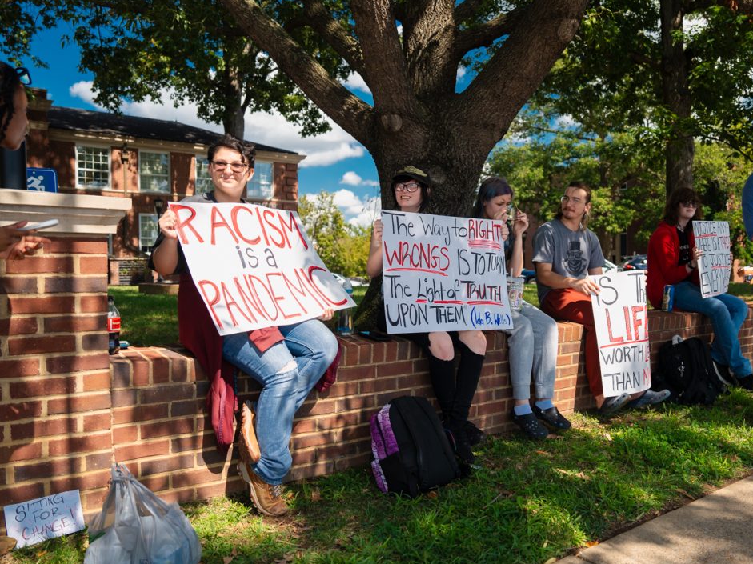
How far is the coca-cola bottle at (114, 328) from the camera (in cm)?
329.1
